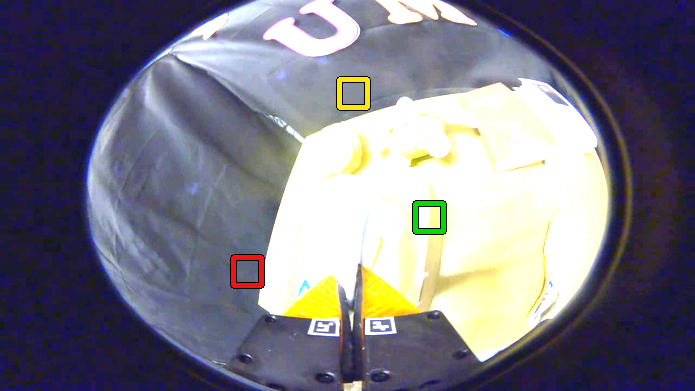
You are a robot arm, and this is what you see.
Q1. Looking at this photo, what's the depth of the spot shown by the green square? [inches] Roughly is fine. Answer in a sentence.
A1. It's about 7 inches away.

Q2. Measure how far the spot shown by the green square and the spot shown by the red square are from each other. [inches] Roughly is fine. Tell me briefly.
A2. roughly 29 inches

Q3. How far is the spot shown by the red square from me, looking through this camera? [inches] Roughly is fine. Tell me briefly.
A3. Depth: 24 inches.

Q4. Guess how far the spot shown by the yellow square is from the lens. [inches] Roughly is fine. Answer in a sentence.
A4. It's 23 inches away.

